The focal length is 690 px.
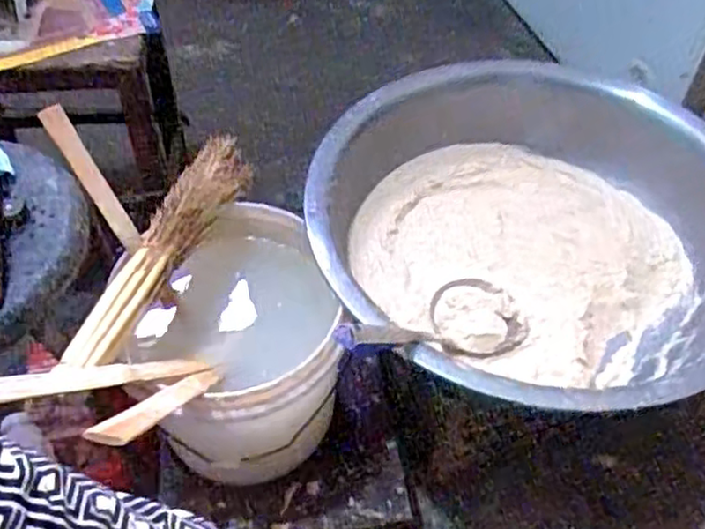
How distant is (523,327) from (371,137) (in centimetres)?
32.7

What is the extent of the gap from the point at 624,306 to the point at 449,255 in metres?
0.228

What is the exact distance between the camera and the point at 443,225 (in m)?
0.916

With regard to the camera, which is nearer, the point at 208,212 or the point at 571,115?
the point at 208,212

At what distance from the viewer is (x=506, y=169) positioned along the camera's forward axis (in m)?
0.980

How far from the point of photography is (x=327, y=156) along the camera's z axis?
0.848m

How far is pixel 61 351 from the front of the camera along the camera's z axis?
0.636m

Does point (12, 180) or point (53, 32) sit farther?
point (53, 32)

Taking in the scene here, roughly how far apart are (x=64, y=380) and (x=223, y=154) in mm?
339

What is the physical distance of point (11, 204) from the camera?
2.259 feet

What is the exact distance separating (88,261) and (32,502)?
1.292 feet

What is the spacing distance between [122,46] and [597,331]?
72.6cm

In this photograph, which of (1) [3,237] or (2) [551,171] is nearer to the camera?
(1) [3,237]

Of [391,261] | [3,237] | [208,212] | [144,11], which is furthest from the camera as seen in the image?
[144,11]

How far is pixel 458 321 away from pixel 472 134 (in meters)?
0.319

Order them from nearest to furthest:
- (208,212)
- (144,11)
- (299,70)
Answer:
(208,212)
(144,11)
(299,70)

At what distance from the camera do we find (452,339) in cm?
79.8

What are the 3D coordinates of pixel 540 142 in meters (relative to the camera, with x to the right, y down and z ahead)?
(0.277, -0.180, 1.009)

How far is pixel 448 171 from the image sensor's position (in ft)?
3.180

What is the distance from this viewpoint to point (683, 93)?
128.7 cm

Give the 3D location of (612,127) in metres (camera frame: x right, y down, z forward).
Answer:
(0.382, -0.201, 1.005)

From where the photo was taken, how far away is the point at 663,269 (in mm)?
897

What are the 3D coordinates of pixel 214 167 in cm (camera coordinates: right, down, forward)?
(-15.9, -11.2, 79.9)
